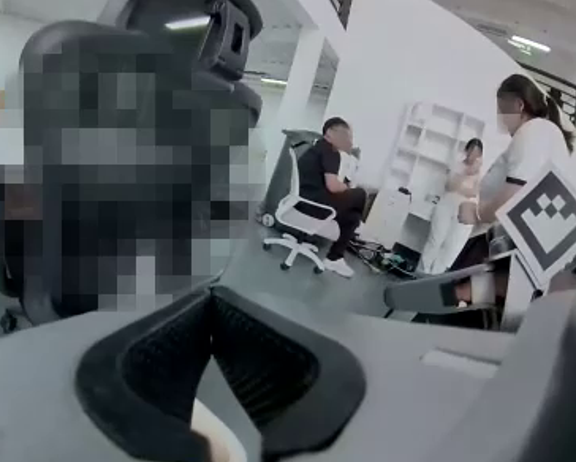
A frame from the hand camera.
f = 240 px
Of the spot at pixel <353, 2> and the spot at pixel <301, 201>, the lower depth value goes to the spot at pixel <301, 201>.
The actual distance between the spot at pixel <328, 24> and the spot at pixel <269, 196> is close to two hundred forty-four centimetres.
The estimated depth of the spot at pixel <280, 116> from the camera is two hundred seventy-eight centimetres.
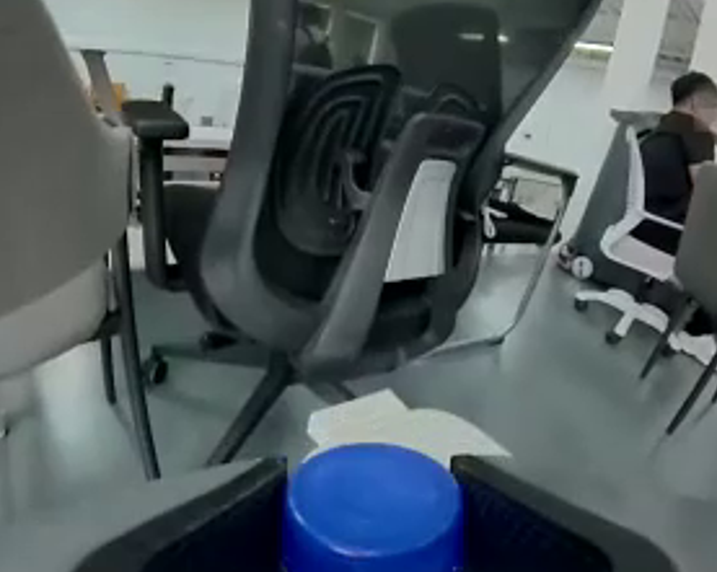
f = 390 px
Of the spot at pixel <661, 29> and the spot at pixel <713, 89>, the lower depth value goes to the spot at pixel <713, 89>.
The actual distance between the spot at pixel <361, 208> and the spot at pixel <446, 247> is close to fourteen centimetres.
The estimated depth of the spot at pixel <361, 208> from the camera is forty-seven centimetres.
